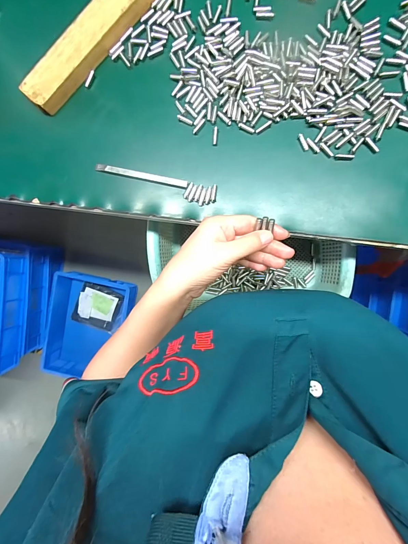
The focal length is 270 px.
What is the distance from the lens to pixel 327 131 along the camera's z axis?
12.71 inches

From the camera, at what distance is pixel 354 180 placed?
0.32 metres

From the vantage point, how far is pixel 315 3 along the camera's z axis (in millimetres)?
319

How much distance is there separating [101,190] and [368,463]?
364mm

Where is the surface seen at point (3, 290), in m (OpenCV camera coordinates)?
(-0.630, 0.059, 0.854)

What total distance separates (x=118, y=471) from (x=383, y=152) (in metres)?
0.40

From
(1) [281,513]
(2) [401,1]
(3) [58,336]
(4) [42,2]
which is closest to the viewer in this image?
(1) [281,513]

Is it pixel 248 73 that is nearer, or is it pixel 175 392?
pixel 175 392

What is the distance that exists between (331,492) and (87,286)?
43.96 inches

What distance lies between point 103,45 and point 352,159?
13.07 inches

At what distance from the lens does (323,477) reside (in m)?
0.15

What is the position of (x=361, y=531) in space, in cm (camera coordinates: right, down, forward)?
(7.5, 12.4, 13.0)

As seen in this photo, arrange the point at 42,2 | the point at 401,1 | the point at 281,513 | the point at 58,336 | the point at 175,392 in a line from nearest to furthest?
the point at 281,513 → the point at 175,392 → the point at 401,1 → the point at 42,2 → the point at 58,336

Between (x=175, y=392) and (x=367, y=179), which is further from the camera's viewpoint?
(x=367, y=179)

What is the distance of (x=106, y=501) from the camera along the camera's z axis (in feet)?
0.49

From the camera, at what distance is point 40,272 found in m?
1.02

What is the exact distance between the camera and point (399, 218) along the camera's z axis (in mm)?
321

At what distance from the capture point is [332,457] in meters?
0.16

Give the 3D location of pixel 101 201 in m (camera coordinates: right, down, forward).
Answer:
(-0.132, -0.090, 0.350)

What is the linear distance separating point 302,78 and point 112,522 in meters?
0.43

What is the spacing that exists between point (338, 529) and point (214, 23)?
0.47 meters

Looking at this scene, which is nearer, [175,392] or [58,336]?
[175,392]

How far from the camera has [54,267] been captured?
108.5 cm
